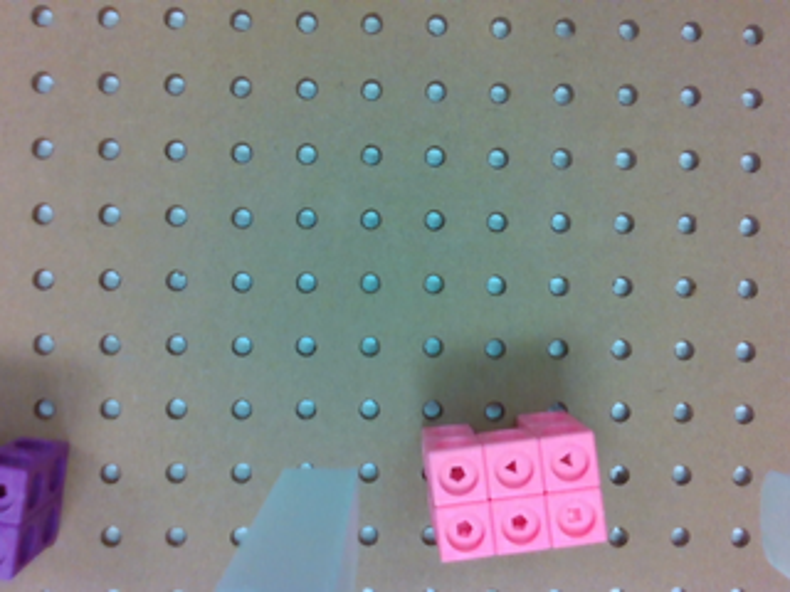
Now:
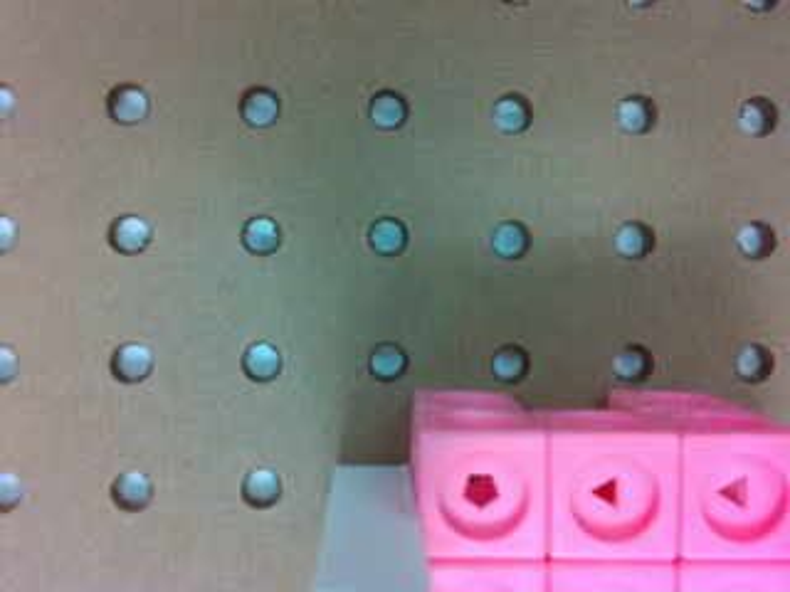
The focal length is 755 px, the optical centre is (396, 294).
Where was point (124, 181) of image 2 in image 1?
[304, 320]
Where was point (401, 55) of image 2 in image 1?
[440, 257]
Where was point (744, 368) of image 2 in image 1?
[616, 415]
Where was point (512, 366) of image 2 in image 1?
[495, 412]
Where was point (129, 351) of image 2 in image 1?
[304, 403]
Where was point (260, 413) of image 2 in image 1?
[368, 435]
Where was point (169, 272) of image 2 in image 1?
[324, 364]
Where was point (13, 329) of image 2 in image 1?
[249, 392]
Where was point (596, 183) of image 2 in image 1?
[538, 321]
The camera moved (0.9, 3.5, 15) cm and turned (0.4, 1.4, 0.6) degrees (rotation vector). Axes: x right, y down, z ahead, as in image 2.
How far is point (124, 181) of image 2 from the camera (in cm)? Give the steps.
Match in image 1: (304, 320)
Lens distortion: small
With the camera's turn undone = (304, 320) rotated by (-0.4, -1.4, -0.6) degrees = (285, 326)
Disparity in x = 285 − 124 = 161 px
Pixels from centre = 285 − 396 = -111 px
Depth = (focal length × move right − pixels from centre × move ahead) ÷ disparity = (755 × 0.9 − (-111) × 15) ÷ 161 = (679.5 − (-1665)) ÷ 161 = 2344.5 ÷ 161 = 14.6 cm
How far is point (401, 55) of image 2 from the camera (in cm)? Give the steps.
Match in image 1: (440, 257)
Lens distortion: small
With the camera's turn undone = (440, 257) rotated by (-0.4, -1.4, -0.6) degrees = (421, 262)
Disparity in y = 262 − 55 = 207 px
Pixels from centre = 262 − 294 = -32 px
Depth = (focal length × move down − pixels from centre × move ahead) ÷ disparity = (755 × 3.5 − (-32) × 15) ÷ 207 = (2642.5 − (-480)) ÷ 207 = 3122.5 ÷ 207 = 15.1 cm
